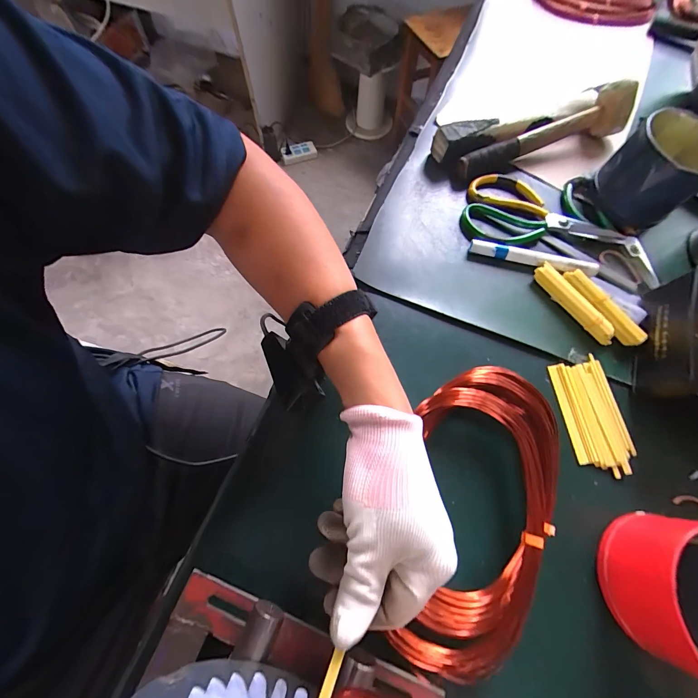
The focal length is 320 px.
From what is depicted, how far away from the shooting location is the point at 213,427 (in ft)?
1.481

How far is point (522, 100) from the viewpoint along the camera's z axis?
23.66 inches

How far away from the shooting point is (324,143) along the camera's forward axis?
1418mm

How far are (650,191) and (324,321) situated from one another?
0.419m

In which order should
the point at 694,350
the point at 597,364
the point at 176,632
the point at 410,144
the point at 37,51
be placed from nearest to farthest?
the point at 37,51 → the point at 176,632 → the point at 694,350 → the point at 597,364 → the point at 410,144

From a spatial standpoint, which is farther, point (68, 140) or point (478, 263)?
point (478, 263)

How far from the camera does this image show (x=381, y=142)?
4.815ft

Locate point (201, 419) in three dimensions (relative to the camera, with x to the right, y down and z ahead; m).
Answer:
(-0.204, 0.097, 0.448)

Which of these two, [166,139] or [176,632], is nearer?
[166,139]

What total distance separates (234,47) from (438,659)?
215.6 cm

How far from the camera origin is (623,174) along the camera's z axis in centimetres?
38.9

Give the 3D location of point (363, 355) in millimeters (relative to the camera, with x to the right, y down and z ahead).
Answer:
(10, 4, 218)

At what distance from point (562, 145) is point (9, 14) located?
22.66 inches

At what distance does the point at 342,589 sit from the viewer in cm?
19.6

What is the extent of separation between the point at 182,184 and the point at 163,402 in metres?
0.313

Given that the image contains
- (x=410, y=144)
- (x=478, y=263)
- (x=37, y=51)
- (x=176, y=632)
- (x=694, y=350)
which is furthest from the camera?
(x=410, y=144)

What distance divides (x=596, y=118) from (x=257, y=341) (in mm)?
1004

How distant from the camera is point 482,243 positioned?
0.382m

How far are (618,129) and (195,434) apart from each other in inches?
28.60

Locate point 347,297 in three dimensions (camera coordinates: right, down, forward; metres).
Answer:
(-0.001, -0.038, 0.236)

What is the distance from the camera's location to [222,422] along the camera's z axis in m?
0.461

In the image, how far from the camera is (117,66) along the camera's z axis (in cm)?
18.7
